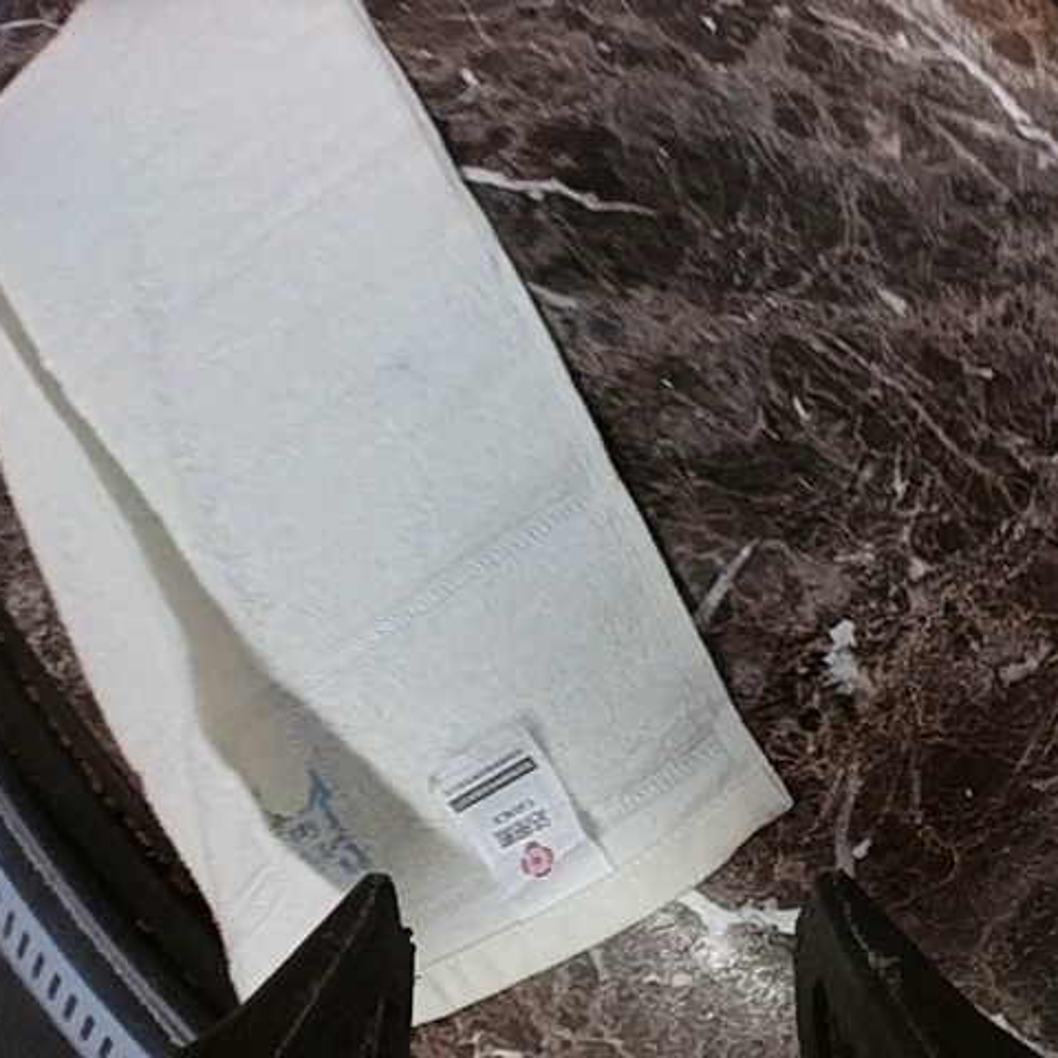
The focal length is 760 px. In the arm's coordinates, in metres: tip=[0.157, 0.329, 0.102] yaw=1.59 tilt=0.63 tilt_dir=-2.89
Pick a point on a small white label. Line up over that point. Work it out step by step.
Small white label: at (501, 787)
Where the gripper would land: (664, 799)
Gap right in the picture: about -0.043 m
Gap up in the picture: about 0.001 m
Picture right, in the arm's axes = (cos(yaw), sin(yaw)) = (cos(1.59), sin(1.59)) = (-0.019, 1.000)
Picture up, in the arm's axes = (-sin(yaw), cos(yaw)) = (-1.000, -0.019)
Move = gap right * picture right + gap up * picture up = -0.043 * (-0.019, 1.000) + 0.001 * (-1.000, -0.019) = (0.000, -0.043) m
New position = tip + move = (0.157, 0.329) + (0.000, -0.043) = (0.157, 0.286) m
Distance to move = sqrt(0.000^2 + (-0.043)^2) = 0.043 m
Lined up before moving (within 0.02 m)? 0.043 >= 0.02, so no
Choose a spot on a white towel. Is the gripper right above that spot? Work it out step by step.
White towel: at (369, 605)
Where the gripper would land: (664, 799)
Gap right in the picture: about -0.080 m
Gap up in the picture: about 0.049 m
Picture right, in the arm's axes = (cos(yaw), sin(yaw)) = (cos(1.59), sin(1.59)) = (-0.019, 1.000)
Picture up, in the arm's axes = (-sin(yaw), cos(yaw)) = (-1.000, -0.019)
Move = gap right * picture right + gap up * picture up = -0.080 * (-0.019, 1.000) + 0.049 * (-1.000, -0.019) = (-0.047, -0.081) m
New position = tip + move = (0.157, 0.329) + (-0.047, -0.081) = (0.110, 0.248) m
Distance to move = sqrt((-0.047)^2 + (-0.081)^2) = 0.094 m
Lined up (within 0.02 m)? 0.094 >= 0.02, so no
